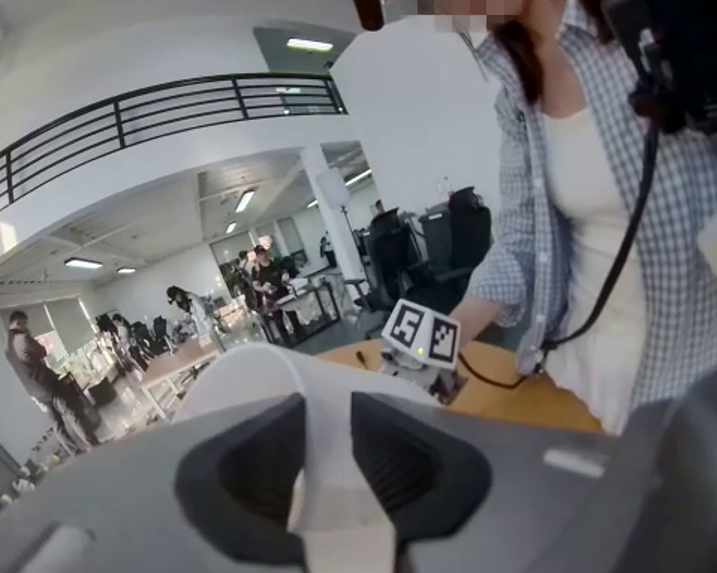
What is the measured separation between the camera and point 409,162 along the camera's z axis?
96.54 inches

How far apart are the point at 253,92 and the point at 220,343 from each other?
3.124m

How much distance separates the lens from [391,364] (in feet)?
1.011

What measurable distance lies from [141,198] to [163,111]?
106.0cm

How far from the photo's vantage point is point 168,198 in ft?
7.182

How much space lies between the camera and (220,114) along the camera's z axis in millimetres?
1893

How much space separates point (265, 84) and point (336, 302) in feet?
10.055

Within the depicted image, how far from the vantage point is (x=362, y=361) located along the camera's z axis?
703 mm

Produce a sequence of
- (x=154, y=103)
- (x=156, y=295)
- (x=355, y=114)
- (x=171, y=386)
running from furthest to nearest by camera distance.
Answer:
(x=156, y=295) → (x=355, y=114) → (x=171, y=386) → (x=154, y=103)

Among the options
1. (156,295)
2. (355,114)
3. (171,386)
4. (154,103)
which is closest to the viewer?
(154,103)

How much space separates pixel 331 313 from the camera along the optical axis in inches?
115.92

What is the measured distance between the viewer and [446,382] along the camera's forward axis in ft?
0.916

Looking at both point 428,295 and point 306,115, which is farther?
point 306,115

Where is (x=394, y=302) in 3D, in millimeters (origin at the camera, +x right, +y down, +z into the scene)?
(287, 131, 1802)

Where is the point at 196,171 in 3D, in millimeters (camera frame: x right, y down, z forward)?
(-1641, -1230, 1809)

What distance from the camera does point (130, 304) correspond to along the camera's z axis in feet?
10.431

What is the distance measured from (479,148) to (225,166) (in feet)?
8.486

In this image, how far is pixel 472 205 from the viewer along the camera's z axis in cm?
138.2

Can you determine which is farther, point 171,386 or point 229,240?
point 229,240

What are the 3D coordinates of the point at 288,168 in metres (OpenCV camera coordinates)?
(-1.068, -1.901, 3.205)

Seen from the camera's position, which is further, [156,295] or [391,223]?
[156,295]

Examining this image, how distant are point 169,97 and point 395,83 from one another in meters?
2.545

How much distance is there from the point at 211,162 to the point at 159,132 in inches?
29.27
